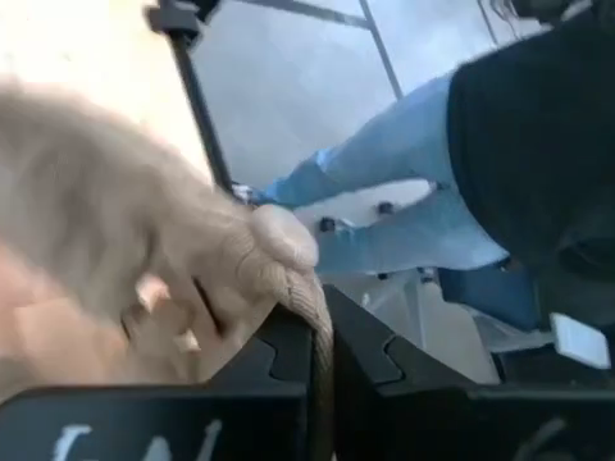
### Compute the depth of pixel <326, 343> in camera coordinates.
8.3 cm

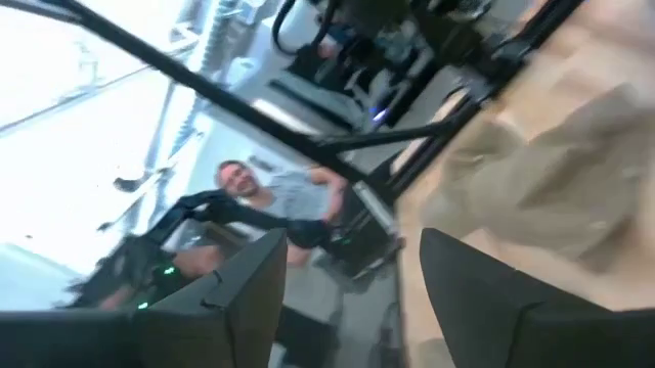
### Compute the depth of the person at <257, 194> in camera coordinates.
178.4 cm

